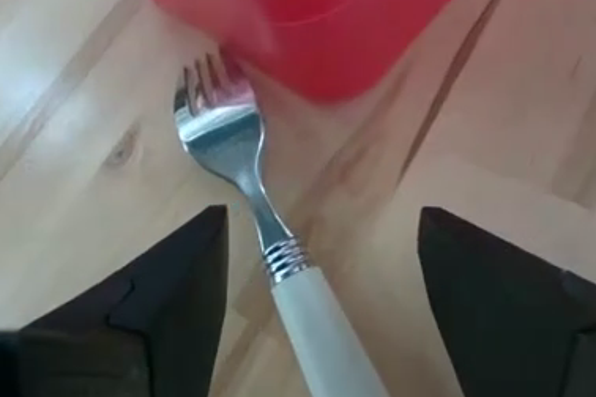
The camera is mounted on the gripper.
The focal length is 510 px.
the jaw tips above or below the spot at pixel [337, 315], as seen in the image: above
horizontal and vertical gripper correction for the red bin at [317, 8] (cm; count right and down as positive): [-0.2, -4.5]
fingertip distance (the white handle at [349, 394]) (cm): 3.5
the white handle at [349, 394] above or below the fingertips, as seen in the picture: below
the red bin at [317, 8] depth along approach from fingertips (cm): 1.2
